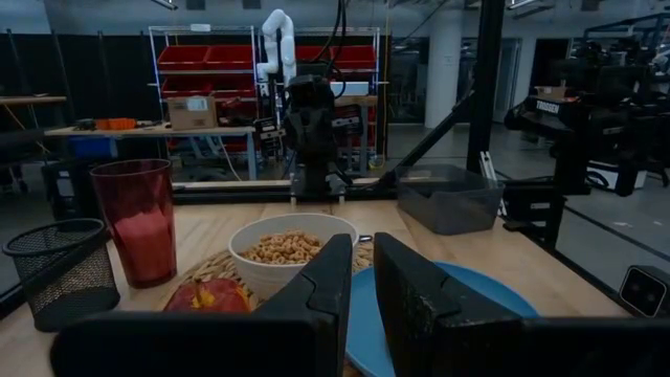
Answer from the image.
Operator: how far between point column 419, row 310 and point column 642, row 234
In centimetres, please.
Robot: 347.5 cm
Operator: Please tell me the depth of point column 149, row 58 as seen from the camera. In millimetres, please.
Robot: 4372 mm
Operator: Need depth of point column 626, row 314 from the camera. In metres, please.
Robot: 0.390 m
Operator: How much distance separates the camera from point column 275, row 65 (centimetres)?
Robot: 265.6 cm
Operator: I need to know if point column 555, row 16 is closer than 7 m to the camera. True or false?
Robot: true
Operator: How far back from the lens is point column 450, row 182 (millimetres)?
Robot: 726 mm
